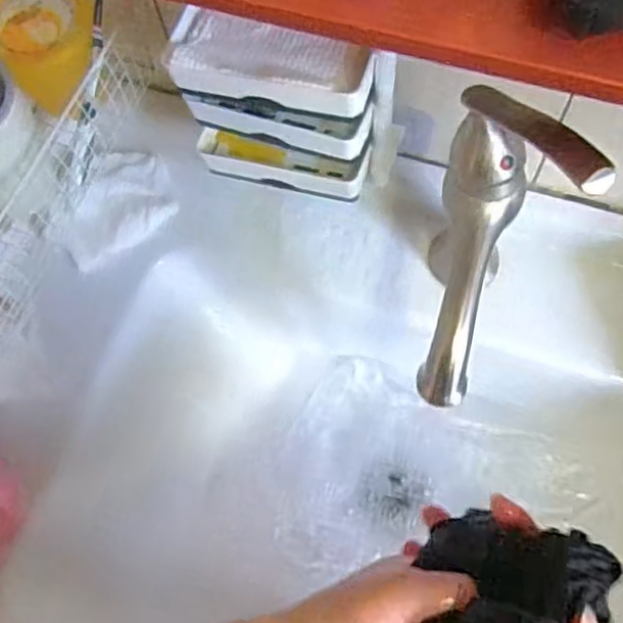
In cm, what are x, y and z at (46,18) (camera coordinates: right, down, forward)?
(-18.2, -20.1, 44.7)

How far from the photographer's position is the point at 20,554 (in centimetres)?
48.7

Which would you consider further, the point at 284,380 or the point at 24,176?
the point at 284,380

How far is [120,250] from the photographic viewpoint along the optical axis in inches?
21.28

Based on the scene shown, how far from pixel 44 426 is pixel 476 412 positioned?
35.1 cm

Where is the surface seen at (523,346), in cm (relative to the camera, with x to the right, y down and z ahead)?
(18.1, 2.9, 57.2)

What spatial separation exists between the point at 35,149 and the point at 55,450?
22.0 cm

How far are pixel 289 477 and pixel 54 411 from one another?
209mm

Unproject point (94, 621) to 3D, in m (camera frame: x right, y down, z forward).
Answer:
(-0.162, 0.231, 0.525)

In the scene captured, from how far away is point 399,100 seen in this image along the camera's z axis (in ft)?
1.620

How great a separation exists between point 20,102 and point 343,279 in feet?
0.888

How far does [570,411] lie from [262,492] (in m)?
0.268

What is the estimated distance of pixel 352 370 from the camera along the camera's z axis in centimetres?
62.2

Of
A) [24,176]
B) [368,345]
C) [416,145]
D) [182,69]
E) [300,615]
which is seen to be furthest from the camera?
[368,345]

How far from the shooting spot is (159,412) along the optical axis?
1.857 feet

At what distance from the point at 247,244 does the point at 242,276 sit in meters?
0.029

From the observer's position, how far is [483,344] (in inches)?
22.99

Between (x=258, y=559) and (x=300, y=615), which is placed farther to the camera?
(x=258, y=559)

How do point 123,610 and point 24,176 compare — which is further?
point 123,610

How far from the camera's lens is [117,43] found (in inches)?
18.04

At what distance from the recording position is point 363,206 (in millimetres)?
544

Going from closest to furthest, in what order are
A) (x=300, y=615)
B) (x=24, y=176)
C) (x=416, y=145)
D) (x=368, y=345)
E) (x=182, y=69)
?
(x=300, y=615), (x=182, y=69), (x=24, y=176), (x=416, y=145), (x=368, y=345)

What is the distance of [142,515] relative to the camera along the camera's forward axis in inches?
21.85
